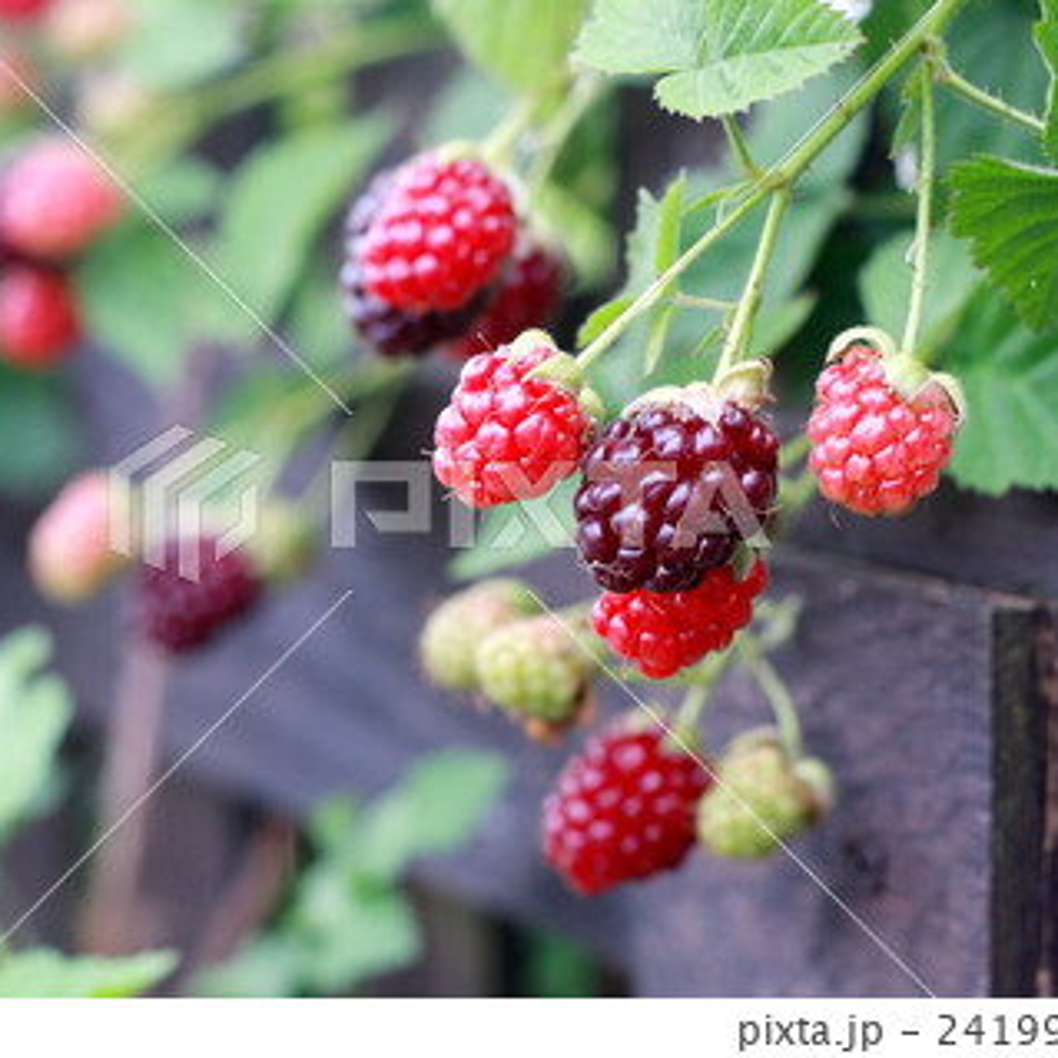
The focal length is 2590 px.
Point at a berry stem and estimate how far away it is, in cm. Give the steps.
Location: (923, 207)
Opposite edges: (913, 353), (926, 64)
Size in the image = sqrt((926 - 913)^2 + (353 - 64)^2) = 289 px
True size ≈ 2.7 cm
Depth = focal length * true size / size in the image = 2590 * 2.7 / 289 = 24.2 cm
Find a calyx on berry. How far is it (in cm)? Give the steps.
Location: (903, 373)
Opposite edges: (837, 336), (966, 409)
Size in the image = sqrt((966 - 837)^2 + (409 - 336)^2) = 148 px
True size ≈ 1.3 cm
Depth = focal length * true size / size in the image = 2590 * 1.3 / 148 = 22.8 cm
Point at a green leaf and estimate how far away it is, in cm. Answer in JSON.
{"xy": [48, 976], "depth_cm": 30.5}
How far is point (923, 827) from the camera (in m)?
0.286
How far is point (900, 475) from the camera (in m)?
0.229
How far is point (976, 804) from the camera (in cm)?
27.7
